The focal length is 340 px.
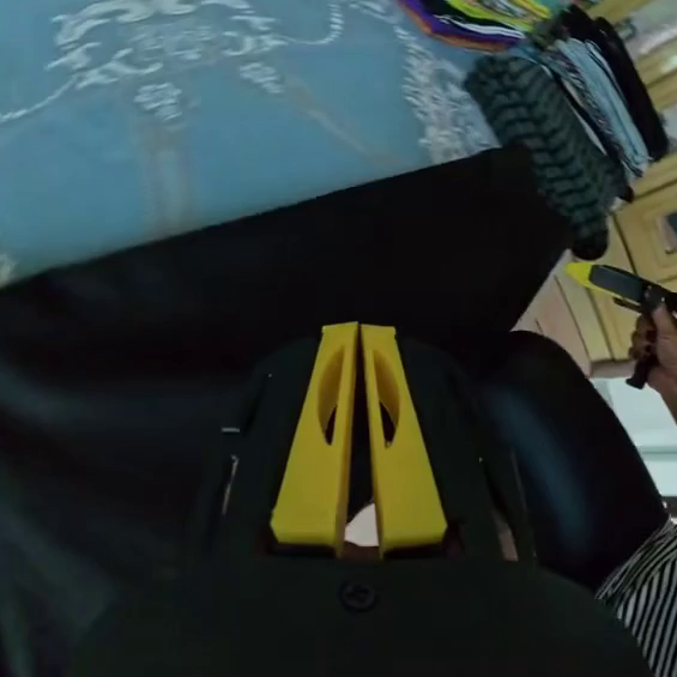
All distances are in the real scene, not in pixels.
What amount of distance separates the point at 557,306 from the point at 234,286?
204.8 cm

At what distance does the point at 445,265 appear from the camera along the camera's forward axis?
381 mm

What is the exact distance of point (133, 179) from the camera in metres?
0.278

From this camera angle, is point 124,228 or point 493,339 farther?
point 493,339

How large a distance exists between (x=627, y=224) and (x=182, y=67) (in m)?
1.848

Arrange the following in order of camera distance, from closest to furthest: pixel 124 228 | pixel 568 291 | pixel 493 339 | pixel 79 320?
pixel 79 320, pixel 124 228, pixel 493 339, pixel 568 291

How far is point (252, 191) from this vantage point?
329 millimetres

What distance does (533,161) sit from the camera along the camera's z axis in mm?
514

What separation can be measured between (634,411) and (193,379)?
240.4 cm

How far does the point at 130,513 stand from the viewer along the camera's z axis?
7.96 inches

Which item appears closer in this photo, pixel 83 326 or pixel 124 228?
pixel 83 326

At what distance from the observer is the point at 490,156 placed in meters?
0.469

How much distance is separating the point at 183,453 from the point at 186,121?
0.339 metres

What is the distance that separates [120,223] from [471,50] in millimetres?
896

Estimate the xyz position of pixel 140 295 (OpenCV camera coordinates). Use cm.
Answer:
(-15.5, -3.4, 23.7)

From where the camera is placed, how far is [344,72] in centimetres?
42.3

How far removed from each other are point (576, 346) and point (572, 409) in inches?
73.81

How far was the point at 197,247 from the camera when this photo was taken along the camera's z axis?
0.847 ft

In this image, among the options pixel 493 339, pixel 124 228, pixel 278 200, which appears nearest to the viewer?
pixel 124 228

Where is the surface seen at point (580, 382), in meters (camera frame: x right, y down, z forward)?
(0.322, 0.059, 0.375)

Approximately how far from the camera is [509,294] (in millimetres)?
435

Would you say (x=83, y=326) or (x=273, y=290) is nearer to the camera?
(x=83, y=326)

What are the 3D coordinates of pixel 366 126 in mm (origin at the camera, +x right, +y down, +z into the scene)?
(35, -296, 415)
